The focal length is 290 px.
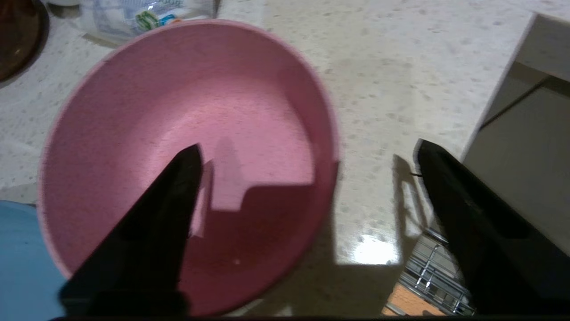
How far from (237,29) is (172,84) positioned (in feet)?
0.173

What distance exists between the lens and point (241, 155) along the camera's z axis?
0.548 feet

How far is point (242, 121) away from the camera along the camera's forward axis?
0.561 feet

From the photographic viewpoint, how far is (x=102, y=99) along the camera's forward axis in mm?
141

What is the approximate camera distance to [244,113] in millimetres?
172

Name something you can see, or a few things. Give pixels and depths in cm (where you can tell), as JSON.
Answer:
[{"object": "bowl", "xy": [238, 131], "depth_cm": 17.0}, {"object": "plastic packet", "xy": [142, 14], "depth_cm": 17.9}, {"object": "counter", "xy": [392, 76]}]

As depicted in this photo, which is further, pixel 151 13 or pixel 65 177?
pixel 151 13

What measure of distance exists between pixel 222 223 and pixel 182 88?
0.262 ft

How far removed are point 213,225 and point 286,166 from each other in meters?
0.052

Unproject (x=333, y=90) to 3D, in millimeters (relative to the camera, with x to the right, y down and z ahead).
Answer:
(30, -46, 179)

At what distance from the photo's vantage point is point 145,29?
0.182 metres

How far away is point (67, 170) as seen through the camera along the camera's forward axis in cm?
13.0

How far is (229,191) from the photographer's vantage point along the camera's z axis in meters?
0.164

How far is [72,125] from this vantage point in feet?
0.434

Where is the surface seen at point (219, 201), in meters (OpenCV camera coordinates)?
(-0.037, 0.021, 0.163)

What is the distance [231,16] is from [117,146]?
0.396ft
